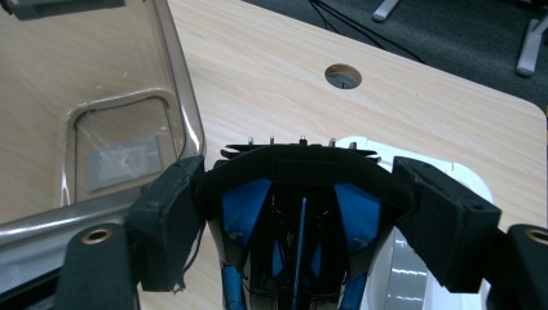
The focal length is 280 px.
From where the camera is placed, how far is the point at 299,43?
409 millimetres

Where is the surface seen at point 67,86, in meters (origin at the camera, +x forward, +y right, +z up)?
(0.306, -0.226, 0.074)

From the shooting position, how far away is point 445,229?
0.226 ft

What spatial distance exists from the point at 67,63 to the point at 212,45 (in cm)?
17.8

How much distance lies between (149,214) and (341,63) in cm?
37.5

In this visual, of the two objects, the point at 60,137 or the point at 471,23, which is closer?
the point at 60,137

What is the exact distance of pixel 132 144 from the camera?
0.300m

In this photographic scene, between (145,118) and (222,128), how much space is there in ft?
0.291

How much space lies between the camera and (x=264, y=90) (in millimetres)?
354

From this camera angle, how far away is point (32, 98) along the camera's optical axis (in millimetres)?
291

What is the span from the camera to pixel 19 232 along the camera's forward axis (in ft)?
0.414

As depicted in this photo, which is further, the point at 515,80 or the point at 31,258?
the point at 515,80

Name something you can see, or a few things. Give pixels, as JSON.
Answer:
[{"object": "clear plastic bin", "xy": [180, 83]}, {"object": "white tray", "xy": [474, 185]}]

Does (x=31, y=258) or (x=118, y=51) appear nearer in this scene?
(x=31, y=258)

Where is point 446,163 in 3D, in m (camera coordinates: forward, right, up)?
(0.298, 0.184, -0.009)

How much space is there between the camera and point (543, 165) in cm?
31.3

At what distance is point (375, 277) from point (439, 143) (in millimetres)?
182

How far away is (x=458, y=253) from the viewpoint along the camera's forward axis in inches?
2.59
